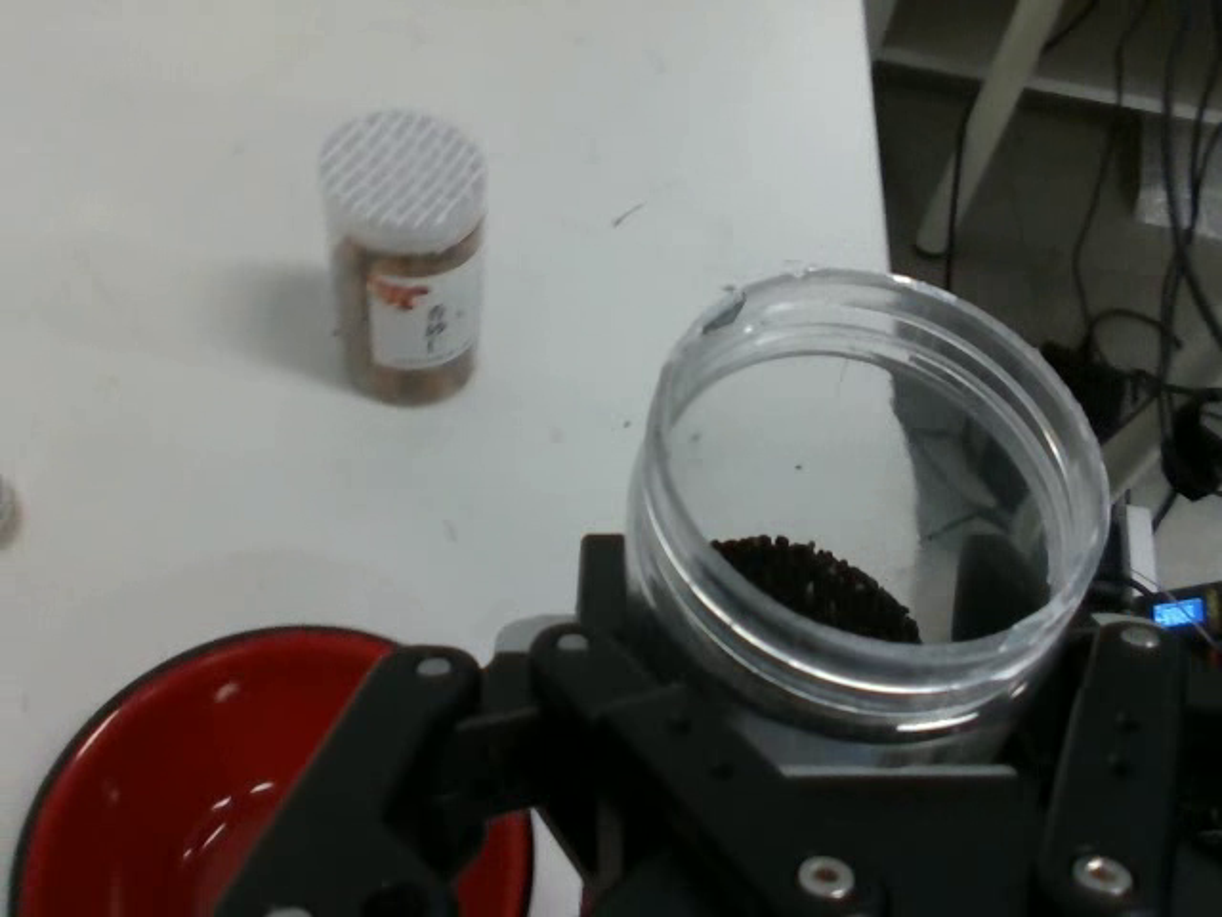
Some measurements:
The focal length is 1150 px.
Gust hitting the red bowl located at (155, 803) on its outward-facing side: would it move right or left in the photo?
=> right
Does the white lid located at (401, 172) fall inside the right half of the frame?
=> no
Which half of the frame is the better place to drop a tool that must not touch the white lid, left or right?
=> right
